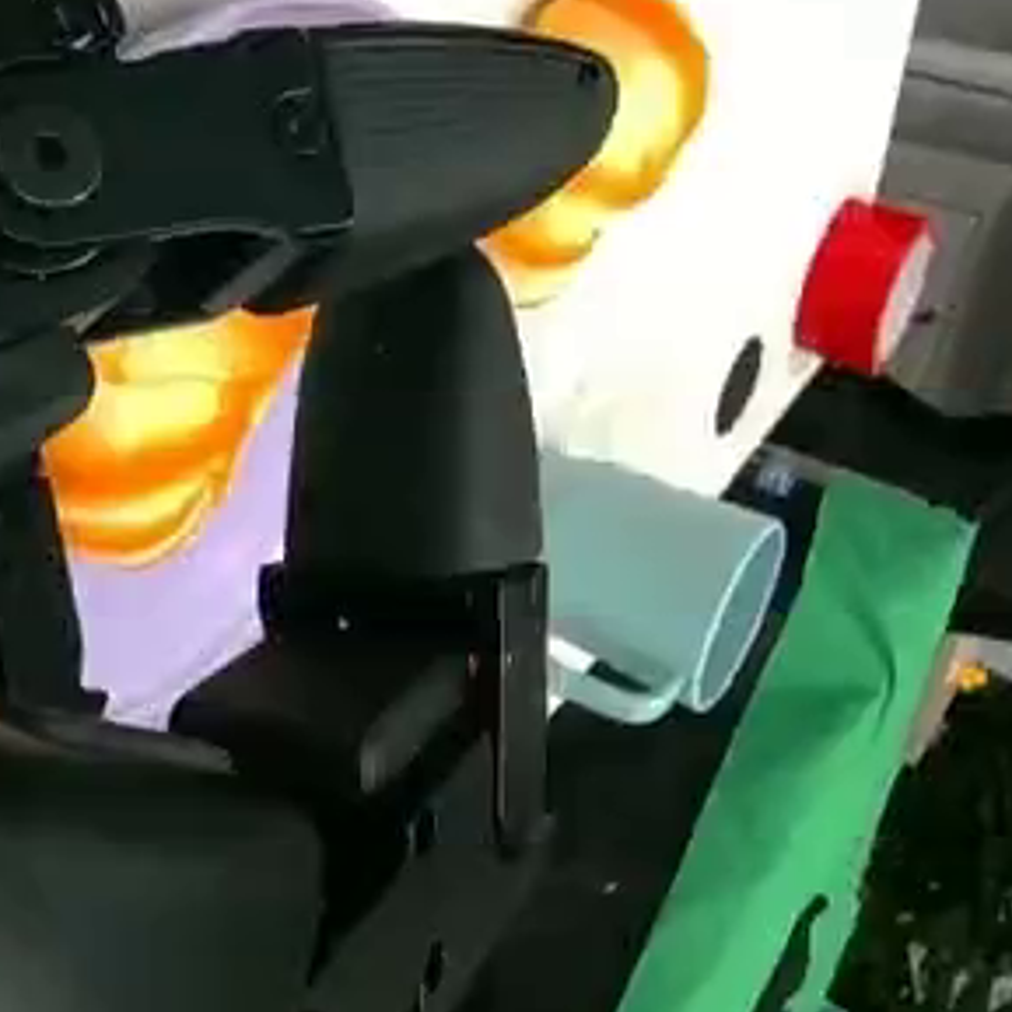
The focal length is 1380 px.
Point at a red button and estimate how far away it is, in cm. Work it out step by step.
Location: (863, 288)
Edge pixels: (839, 367), (886, 205)
Size in pixels = sqrt((886 - 839)^2 + (367 - 205)^2) = 169 px
Real size: about 9.3 cm
Depth = focal length * real size / size in pixels = 1380 * 9.3 / 169 = 75.9 cm
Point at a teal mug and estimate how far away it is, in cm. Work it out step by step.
Location: (656, 593)
Edge pixels: (598, 713), (671, 486)
Size in pixels = sqrt((671 - 598)^2 + (713 - 486)^2) = 238 px
Real size: about 9.1 cm
Depth = focal length * real size / size in pixels = 1380 * 9.1 / 238 = 52.8 cm
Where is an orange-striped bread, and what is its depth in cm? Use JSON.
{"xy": [138, 449], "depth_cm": 27.2}
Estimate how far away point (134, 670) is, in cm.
35.2
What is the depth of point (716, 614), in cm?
49.1
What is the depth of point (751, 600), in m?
0.535
